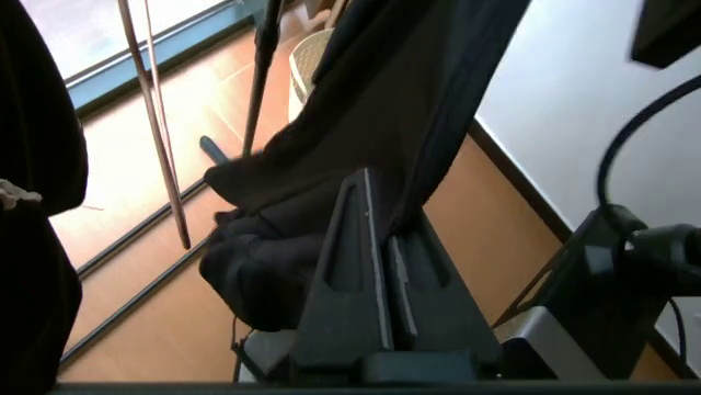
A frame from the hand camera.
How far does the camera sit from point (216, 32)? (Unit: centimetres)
About 127 cm.
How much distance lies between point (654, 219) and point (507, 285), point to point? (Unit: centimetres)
I'd say 52 cm.
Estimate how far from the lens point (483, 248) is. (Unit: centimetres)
The depth is 139 cm.
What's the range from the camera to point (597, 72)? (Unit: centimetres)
The depth is 103 cm.
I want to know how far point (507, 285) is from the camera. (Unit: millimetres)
Estimated at 1394 mm.
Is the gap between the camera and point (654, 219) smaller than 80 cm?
no
